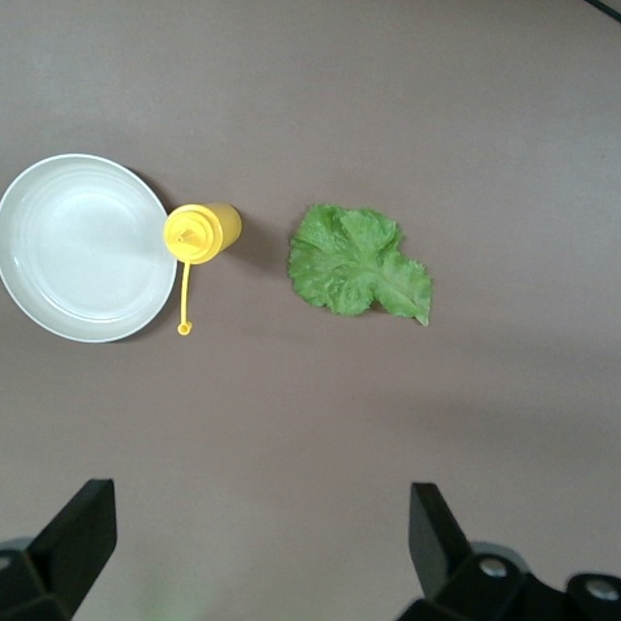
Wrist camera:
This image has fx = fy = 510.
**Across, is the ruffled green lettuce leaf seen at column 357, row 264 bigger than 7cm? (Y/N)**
Y

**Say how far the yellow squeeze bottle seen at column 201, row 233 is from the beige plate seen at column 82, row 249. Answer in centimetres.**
22.5cm

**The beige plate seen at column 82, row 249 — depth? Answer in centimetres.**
54.6cm

